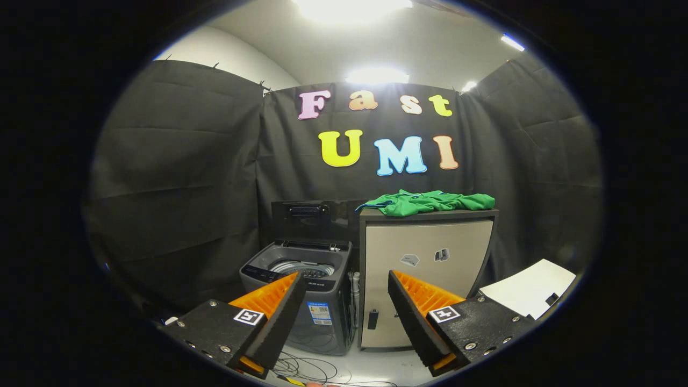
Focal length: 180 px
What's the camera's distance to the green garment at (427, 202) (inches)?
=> ~15.8 in
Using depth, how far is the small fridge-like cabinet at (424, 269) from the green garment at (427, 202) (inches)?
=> ~7.8 in
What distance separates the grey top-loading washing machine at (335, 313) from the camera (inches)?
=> ~17.1 in
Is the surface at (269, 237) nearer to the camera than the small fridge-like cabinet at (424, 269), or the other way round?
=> the small fridge-like cabinet at (424, 269)
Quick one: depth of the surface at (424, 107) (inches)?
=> ~45.2 in
